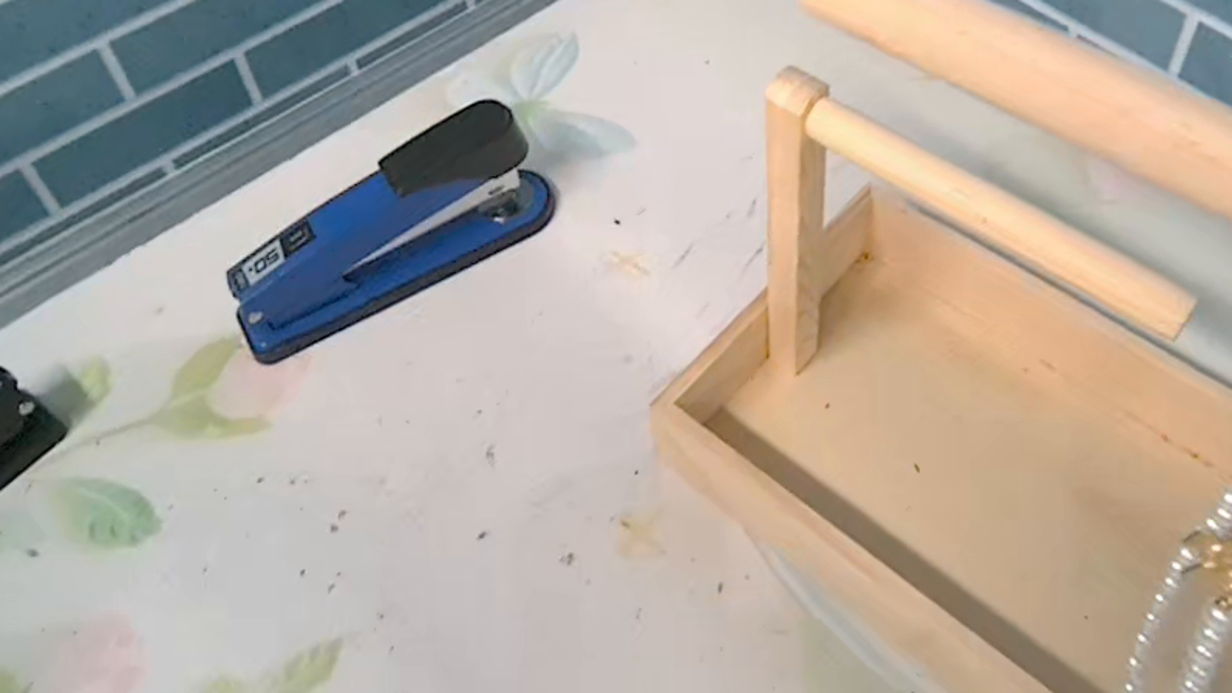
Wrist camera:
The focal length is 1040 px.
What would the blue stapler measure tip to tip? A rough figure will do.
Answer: 0.15 m
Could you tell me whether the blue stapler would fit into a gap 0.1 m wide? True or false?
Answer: true
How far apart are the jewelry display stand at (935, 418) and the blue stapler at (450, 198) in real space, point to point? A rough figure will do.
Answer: 0.24 m
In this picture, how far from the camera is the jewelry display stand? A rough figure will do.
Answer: 0.45 m
